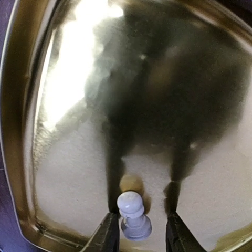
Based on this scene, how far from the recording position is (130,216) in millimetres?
73

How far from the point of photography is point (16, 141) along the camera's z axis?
0.068 m

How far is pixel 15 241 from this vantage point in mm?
163

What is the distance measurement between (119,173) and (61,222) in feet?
0.230

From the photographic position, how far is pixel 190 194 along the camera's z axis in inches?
3.03

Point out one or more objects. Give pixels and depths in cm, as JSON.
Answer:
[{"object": "gold tray", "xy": [15, 104], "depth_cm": 5.9}]

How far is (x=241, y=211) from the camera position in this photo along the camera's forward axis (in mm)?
83

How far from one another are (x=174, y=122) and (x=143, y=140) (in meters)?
0.013

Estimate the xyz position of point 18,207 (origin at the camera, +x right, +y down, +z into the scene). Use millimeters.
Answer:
(-68, 50, 90)

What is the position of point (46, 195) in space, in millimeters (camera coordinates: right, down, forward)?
(-46, 40, 91)

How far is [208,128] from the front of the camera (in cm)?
5.9

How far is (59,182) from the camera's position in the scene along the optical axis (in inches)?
3.26

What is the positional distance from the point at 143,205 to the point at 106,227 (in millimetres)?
21

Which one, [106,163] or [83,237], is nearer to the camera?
[106,163]

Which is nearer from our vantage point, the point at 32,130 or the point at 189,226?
the point at 32,130

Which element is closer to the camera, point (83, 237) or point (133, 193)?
point (133, 193)

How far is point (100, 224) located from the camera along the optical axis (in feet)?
0.259
